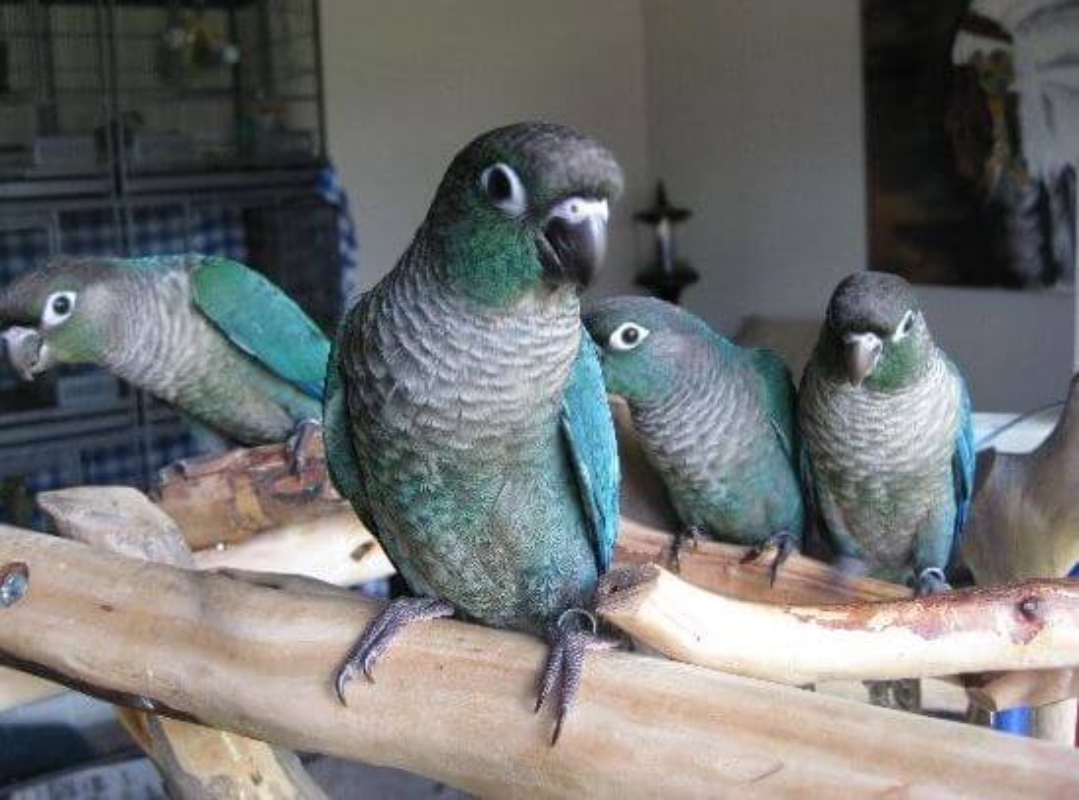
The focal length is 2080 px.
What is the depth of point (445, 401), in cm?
47.1
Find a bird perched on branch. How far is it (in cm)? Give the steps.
Pixel: (486, 400)
Opposite edges: (504, 128), (557, 736)
Size in the image = √((557 - 504)² + (736 - 128)²) = 610 px
True size ≈ 14.0 cm
Depth = focal length · true size / size in the image = 2080 · 14.0 / 610 = 47.7 cm
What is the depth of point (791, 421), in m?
0.628
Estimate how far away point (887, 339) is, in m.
0.569
